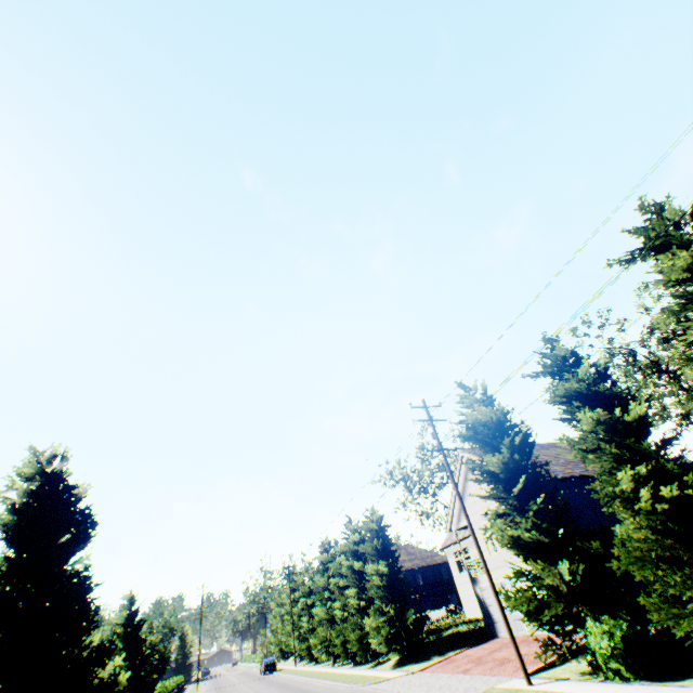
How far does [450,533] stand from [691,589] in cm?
3171

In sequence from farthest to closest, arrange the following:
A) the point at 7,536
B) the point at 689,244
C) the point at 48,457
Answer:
the point at 48,457
the point at 7,536
the point at 689,244

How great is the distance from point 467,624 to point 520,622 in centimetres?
754

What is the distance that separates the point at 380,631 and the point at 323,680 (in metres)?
6.79

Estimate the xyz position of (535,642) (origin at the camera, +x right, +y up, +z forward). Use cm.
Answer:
(1016, -1592, 1862)

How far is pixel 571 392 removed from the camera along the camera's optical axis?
12.8 m

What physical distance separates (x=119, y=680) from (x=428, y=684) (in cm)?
1473

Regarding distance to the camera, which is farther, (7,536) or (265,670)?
(265,670)

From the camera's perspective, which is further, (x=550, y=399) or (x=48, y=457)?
(x=48, y=457)

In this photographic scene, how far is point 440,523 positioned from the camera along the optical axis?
50719mm

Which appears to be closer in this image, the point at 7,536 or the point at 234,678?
the point at 7,536

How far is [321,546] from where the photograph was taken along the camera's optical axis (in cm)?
4350

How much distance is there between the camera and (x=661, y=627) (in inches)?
447

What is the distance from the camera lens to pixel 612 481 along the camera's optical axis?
38.2ft

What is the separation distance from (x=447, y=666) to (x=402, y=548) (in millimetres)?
48255

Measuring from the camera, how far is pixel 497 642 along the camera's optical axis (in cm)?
2158

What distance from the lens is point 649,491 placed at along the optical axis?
436 inches

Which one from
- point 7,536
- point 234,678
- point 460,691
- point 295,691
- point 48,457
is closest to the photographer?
point 460,691

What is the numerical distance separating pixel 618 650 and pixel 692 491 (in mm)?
6322

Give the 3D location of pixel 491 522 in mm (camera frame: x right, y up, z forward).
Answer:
(6688, -8141, 16031)

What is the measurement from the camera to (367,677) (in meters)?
23.1

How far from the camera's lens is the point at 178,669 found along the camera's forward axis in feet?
256

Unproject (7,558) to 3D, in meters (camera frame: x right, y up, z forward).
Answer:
(-16.16, -10.08, 16.50)
